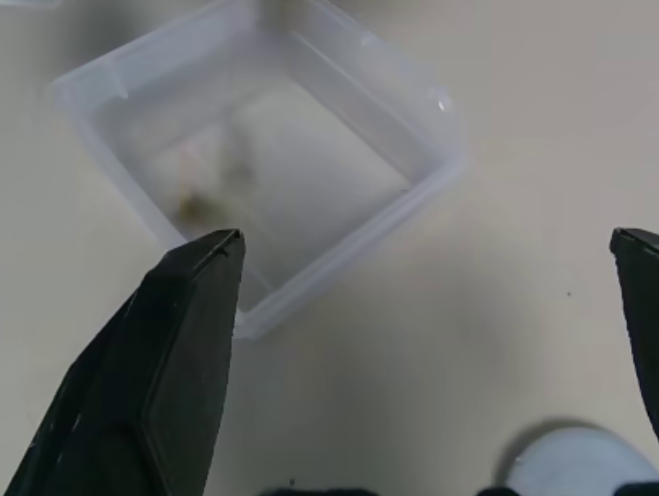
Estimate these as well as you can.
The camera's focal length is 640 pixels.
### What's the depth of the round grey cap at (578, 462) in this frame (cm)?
16.0 cm or so.

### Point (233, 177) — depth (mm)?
It's 217 mm away.

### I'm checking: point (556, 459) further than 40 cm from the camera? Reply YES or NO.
NO

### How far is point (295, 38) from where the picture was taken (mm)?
Its depth is about 244 mm.

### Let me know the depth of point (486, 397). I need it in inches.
About 6.8 in.

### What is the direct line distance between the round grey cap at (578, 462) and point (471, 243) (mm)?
~70 mm

